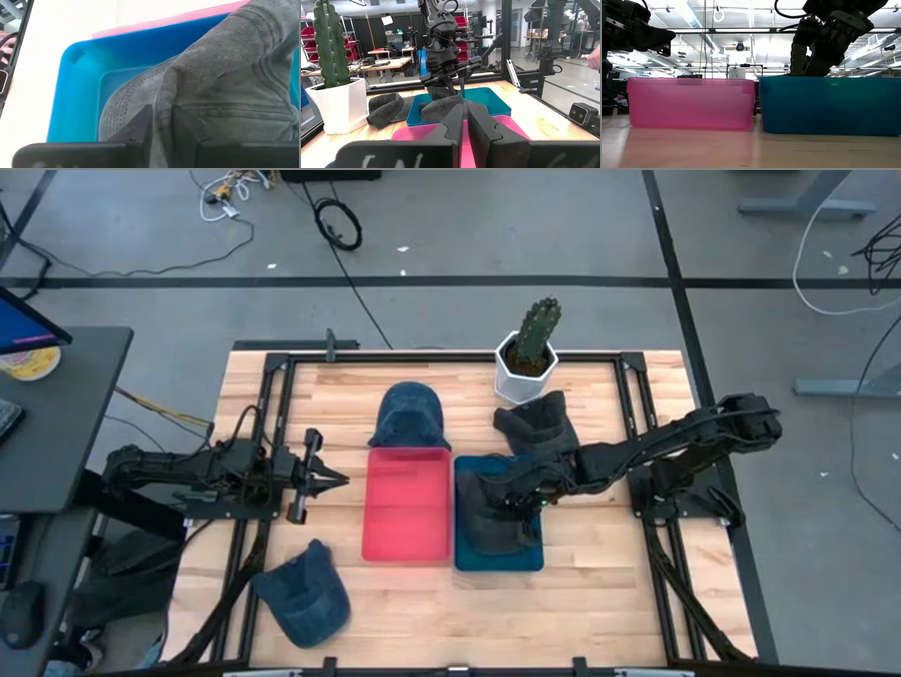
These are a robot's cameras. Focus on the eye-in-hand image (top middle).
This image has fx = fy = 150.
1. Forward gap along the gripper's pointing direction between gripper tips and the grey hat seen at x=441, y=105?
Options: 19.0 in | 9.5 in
9.5 in
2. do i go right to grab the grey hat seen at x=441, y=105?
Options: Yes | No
No
